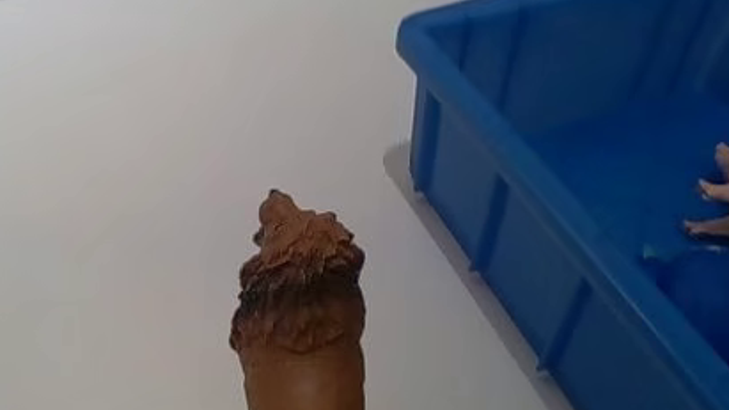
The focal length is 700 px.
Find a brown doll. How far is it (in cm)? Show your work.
Location: (300, 315)
Edge pixels: (247, 396), (363, 395)
Span in pixels = √((363 - 247)² + (396 - 395)²) = 116 px
Real span ≈ 2.7 cm
Distance from the camera = focal length × real span / span in pixels = 700 × 2.7 / 116 = 16.3 cm
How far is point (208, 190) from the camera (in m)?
0.300
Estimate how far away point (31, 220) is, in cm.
28.9
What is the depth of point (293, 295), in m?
0.163
